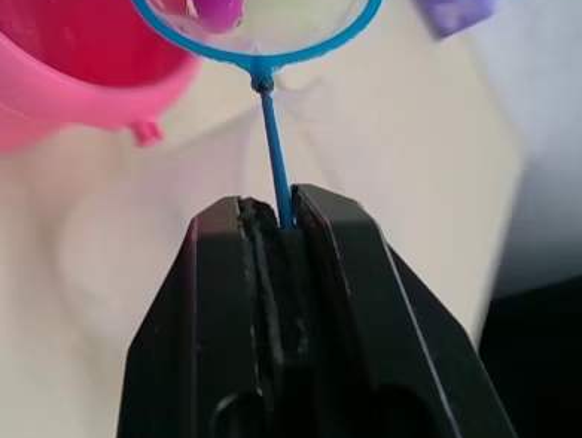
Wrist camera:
The camera is separated from the spot at x=37, y=155 by 23.4 cm.
Taking depth into account, the spot at x=17, y=277 and the spot at x=37, y=155 are 5.2 cm apart.
The distance between the lens and the spot at x=203, y=46 is 15.9 cm.
